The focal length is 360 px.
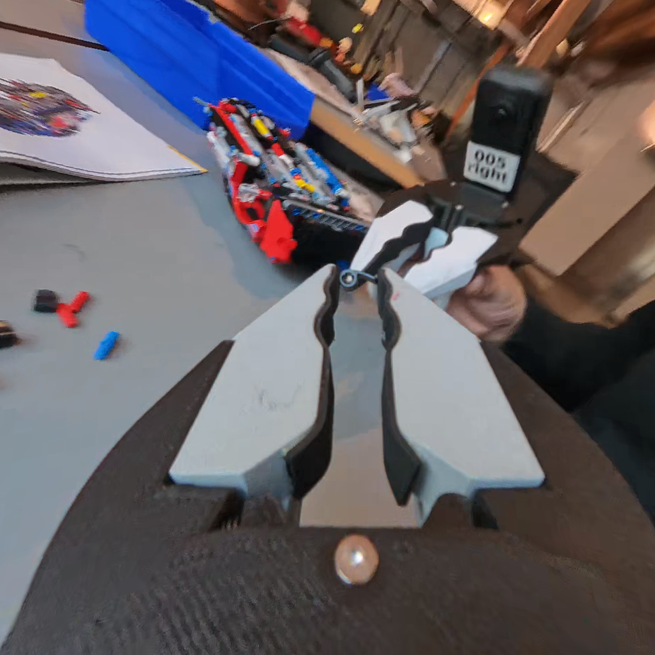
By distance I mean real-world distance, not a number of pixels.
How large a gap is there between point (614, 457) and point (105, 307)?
1.110ft

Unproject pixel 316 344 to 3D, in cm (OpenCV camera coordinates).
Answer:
(-0.2, 0.4, 9.6)

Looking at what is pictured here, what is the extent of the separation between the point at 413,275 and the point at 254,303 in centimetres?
13.8

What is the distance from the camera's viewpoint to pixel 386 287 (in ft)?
0.384

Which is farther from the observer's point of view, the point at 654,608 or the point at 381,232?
the point at 381,232

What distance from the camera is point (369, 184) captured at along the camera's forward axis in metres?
0.810

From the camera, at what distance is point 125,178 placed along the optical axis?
311mm

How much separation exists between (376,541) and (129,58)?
683mm

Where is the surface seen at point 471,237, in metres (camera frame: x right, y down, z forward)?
(0.093, -0.059, 0.221)

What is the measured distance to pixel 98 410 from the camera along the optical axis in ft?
0.570

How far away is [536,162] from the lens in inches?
51.26

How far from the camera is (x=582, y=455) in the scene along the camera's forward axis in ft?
0.212

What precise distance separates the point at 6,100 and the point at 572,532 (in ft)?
1.454

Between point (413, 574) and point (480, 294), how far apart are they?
252mm

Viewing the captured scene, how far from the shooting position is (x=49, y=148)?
0.276m

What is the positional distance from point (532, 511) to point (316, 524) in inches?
5.71

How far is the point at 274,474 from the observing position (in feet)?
0.227

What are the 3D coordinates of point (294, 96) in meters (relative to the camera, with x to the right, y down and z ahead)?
(-0.052, -0.403, 0.612)

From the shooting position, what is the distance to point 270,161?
335 millimetres
